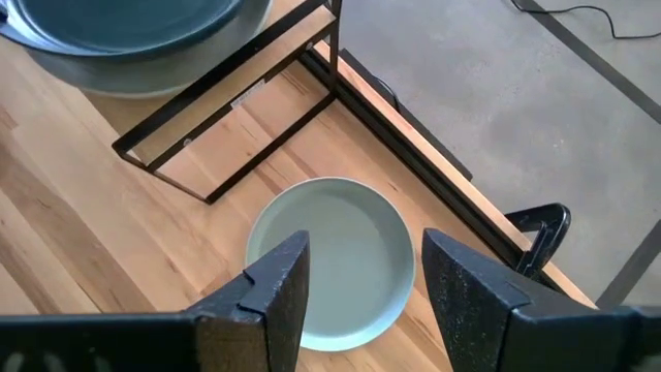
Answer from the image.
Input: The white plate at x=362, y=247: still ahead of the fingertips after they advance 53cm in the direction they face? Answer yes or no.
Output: no
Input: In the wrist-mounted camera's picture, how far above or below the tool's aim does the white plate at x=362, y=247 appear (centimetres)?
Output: 14.9 down
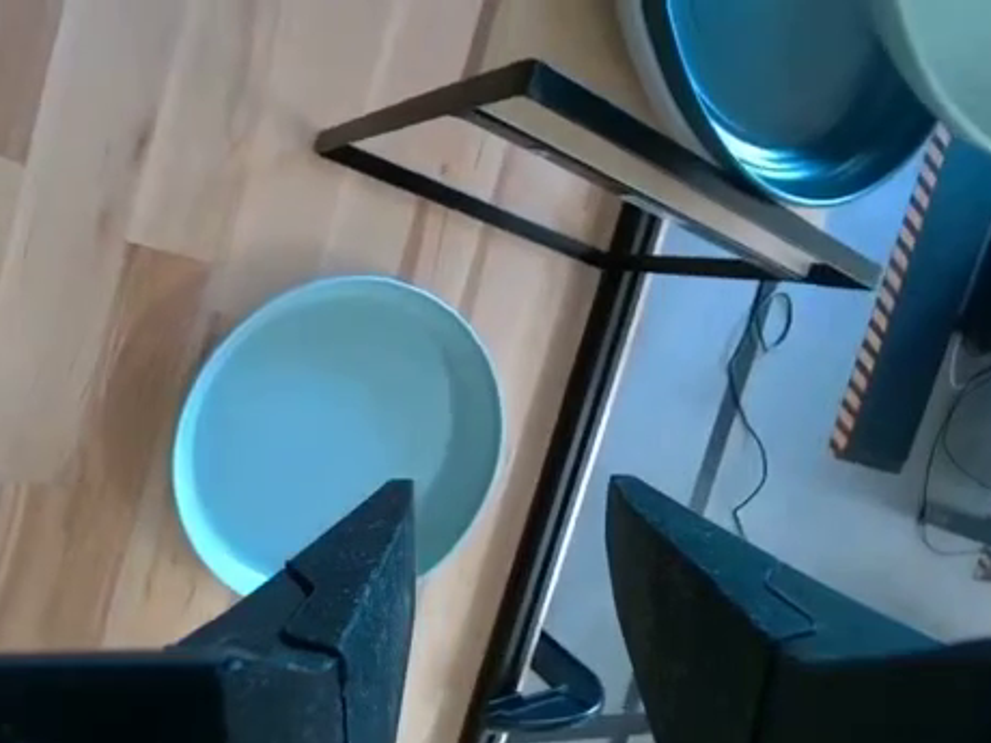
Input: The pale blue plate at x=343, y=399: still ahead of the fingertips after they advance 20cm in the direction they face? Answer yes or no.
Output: yes
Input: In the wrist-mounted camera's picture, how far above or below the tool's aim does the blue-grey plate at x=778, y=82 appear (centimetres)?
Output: 7.2 up
